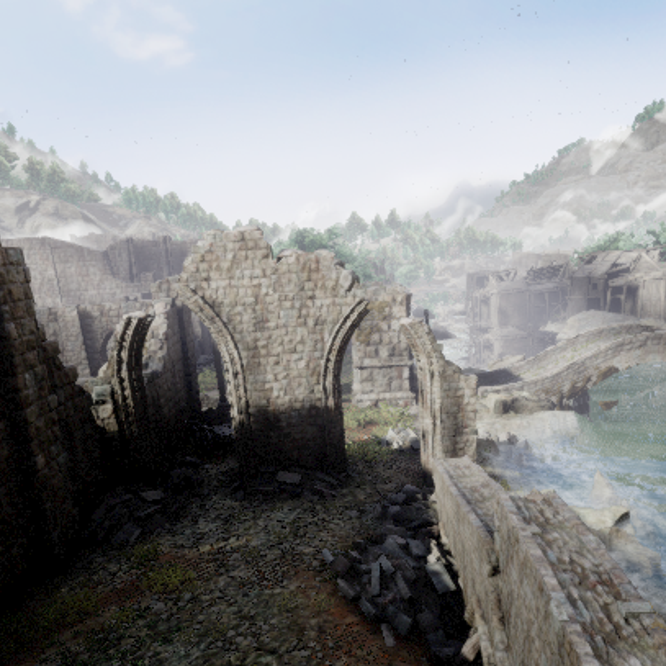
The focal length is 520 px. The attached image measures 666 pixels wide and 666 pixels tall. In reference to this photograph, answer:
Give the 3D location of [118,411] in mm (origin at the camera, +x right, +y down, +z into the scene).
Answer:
(-6391, 2456, 16077)

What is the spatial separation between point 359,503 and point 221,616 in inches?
241

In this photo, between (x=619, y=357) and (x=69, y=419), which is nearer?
(x=69, y=419)

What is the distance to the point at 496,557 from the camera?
22.0 ft

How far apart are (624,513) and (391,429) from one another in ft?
31.4

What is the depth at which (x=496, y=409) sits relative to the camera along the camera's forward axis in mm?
26297

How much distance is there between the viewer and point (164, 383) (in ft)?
72.1

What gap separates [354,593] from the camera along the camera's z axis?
9.40 metres

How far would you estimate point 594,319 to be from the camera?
5875cm

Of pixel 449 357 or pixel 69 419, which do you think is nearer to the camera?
pixel 69 419

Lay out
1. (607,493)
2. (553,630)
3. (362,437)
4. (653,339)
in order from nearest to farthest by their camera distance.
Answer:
(553,630) → (607,493) → (362,437) → (653,339)

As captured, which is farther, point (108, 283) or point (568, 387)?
point (108, 283)

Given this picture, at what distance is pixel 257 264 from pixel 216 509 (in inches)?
278

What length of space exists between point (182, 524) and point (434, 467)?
6.85 m

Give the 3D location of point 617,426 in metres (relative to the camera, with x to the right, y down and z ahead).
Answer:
(16.10, 5.29, 28.00)

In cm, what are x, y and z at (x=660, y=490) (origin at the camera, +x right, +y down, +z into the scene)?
(1336, 640, 1974)

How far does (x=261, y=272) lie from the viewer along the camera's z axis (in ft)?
51.3

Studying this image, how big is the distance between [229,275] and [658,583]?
14.1m

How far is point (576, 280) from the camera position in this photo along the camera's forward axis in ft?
240

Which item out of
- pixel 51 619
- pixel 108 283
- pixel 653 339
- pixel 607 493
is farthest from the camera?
pixel 108 283

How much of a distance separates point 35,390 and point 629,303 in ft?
227

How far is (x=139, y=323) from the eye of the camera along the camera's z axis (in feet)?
51.6

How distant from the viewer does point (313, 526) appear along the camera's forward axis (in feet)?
42.2
